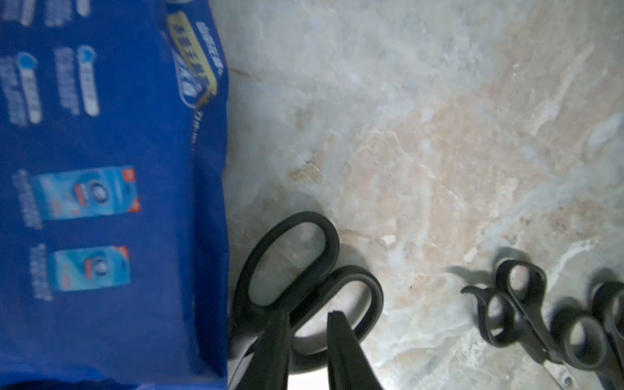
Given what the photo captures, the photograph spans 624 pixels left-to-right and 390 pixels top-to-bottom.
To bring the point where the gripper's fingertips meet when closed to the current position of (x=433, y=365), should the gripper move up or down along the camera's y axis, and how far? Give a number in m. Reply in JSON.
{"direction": "down", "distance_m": 0.041}

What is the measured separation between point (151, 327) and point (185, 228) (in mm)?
34

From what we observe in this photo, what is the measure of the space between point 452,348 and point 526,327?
0.150ft

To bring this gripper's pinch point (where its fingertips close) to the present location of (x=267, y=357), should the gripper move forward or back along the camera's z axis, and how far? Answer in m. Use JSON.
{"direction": "back", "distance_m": 0.027}

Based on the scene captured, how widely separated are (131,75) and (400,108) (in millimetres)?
124

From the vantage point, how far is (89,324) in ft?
0.24

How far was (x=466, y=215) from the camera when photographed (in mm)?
132

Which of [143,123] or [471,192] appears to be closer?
[143,123]

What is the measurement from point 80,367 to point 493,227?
210mm

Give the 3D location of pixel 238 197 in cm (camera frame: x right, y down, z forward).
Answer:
(-3.6, 0.0, 11.3)

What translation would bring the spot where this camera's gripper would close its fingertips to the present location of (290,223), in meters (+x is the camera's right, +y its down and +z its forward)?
(-0.009, -0.038, 0.016)

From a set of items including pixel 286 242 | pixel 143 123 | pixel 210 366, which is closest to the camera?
pixel 143 123

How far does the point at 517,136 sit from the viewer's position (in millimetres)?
138

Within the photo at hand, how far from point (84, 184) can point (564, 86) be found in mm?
259

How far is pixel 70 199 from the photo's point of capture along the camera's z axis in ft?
0.22

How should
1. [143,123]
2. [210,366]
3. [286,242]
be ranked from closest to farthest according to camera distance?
[143,123] < [210,366] < [286,242]

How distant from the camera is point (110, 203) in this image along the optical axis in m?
0.07

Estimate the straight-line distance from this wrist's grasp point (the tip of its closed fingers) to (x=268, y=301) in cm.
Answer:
2.8

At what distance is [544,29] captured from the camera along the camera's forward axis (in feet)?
0.47

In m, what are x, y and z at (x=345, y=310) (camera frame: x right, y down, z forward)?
(0.021, 0.057, 0.120)

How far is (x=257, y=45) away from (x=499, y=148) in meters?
0.15

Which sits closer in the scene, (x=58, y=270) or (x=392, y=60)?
(x=58, y=270)

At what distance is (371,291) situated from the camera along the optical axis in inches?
4.58

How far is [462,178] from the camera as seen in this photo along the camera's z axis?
0.13 m

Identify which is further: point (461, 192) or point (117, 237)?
point (461, 192)

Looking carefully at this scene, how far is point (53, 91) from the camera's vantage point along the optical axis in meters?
0.07

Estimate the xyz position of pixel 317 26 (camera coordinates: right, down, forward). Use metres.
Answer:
(0.005, -0.090, 0.121)
